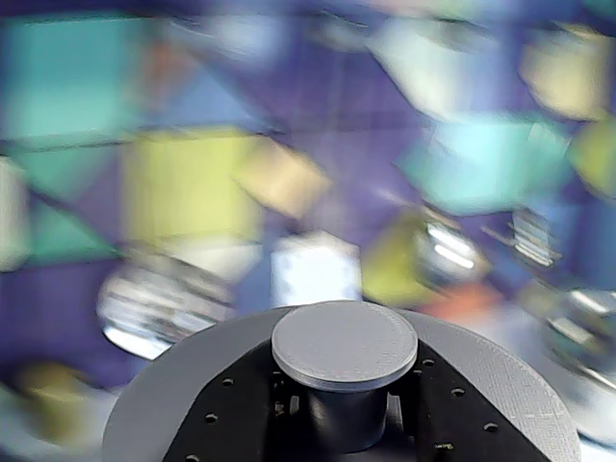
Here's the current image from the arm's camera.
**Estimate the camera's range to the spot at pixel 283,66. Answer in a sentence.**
The camera is 31.6 cm from the spot at pixel 283,66.

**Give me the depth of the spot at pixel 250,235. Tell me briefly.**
Somewhere near 34.4 cm.

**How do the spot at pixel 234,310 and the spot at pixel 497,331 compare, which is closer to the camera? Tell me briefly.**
The spot at pixel 234,310, it seems.

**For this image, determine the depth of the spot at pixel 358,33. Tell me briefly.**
32.3 cm, roughly.

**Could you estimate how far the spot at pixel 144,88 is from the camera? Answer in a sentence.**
Its depth is about 29.3 cm.

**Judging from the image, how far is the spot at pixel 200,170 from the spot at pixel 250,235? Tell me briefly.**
Estimated: 4.7 cm.

